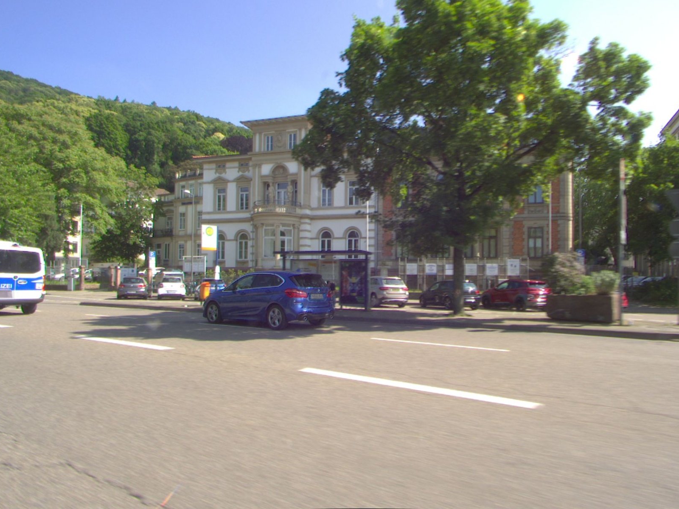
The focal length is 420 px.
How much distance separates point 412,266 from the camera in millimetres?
28224

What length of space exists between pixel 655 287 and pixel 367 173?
21020mm

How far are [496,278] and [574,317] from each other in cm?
1808

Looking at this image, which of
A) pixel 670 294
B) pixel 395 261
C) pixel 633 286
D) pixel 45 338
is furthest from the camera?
pixel 395 261

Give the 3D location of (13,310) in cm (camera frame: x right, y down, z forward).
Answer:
(-1226, 204, 1641)

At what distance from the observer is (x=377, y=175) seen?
18.2m

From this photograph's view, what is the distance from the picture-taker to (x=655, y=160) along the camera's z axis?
24.4m

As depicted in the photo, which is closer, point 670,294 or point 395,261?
point 670,294

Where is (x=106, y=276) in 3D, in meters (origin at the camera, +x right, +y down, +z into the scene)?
(-22.49, 2.07, 41.63)

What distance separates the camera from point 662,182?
74.0 ft

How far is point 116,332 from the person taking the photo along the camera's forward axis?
10144mm

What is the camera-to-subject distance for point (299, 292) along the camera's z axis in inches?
421

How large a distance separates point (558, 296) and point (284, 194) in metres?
29.1

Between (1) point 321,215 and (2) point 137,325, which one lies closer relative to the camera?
(2) point 137,325

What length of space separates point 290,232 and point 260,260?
349cm

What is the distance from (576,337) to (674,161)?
21.3 metres

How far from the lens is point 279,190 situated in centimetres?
3814

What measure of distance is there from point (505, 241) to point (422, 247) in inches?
706

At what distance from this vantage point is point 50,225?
45.2 metres

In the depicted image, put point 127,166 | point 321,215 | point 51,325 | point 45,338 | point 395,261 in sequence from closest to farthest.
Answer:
point 45,338, point 51,325, point 395,261, point 321,215, point 127,166

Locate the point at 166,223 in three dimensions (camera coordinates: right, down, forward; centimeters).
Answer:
(-2629, -447, 6527)

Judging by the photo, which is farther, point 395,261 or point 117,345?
point 395,261

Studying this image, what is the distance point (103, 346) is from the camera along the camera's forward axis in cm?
816
